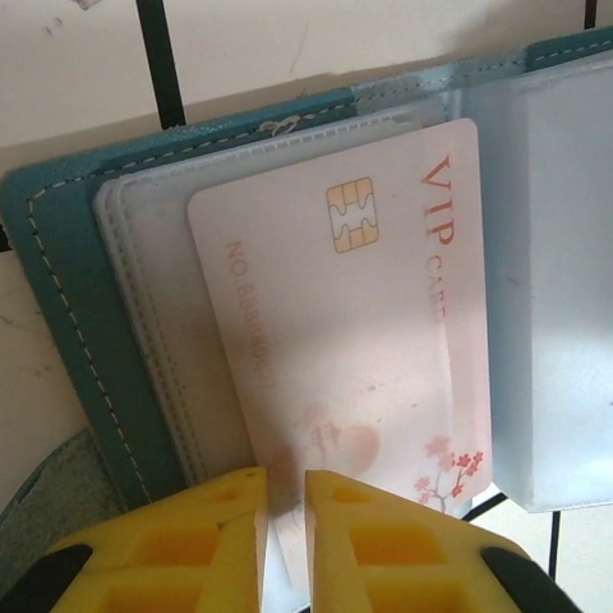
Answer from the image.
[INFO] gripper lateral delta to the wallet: right by 5 centimetres
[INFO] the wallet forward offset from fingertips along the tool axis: 3 centimetres
